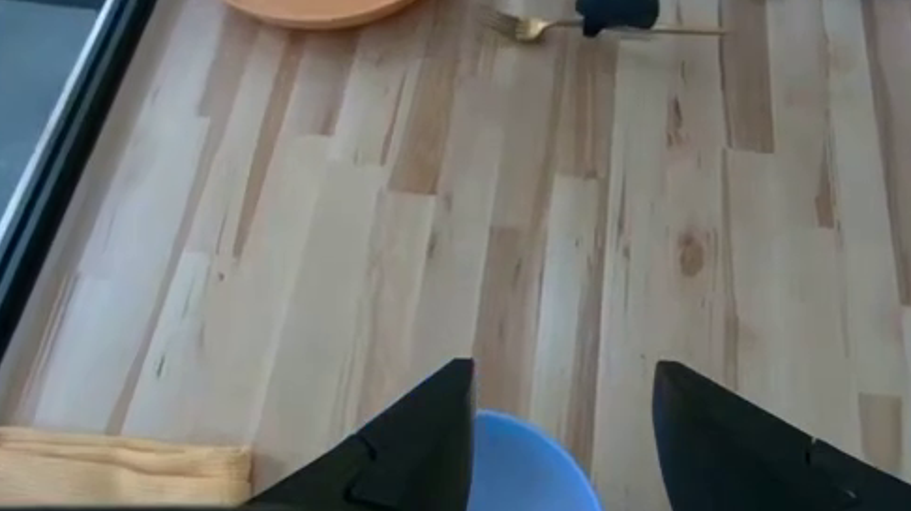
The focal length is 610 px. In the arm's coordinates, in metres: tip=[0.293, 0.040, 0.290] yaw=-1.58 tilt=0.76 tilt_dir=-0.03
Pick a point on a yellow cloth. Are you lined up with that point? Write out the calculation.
Yellow cloth: at (10, 467)
Spot straight below the gripper: (533, 502)
Offset right in the image: about -0.319 m
Offset up in the image: about 0.021 m
Image right, in the arm's axes = (cos(yaw), sin(yaw)) = (cos(-1.58), sin(-1.58)) = (-0.009, -1.000)
Image up, in the arm's axes = (-sin(yaw), cos(yaw)) = (1.000, -0.009)
Move = offset right * image right + offset up * image up = -0.319 * (-0.009, -1.000) + 0.021 * (1.000, -0.009) = (0.024, 0.319) m
Goal = tip + move = (0.293, 0.040) + (0.024, 0.319) = (0.317, 0.359) m
Length of the move = sqrt(0.024^2 + 0.319^2) = 0.320 m
Lined up (within 0.02 m)? 0.320 >= 0.02, so no
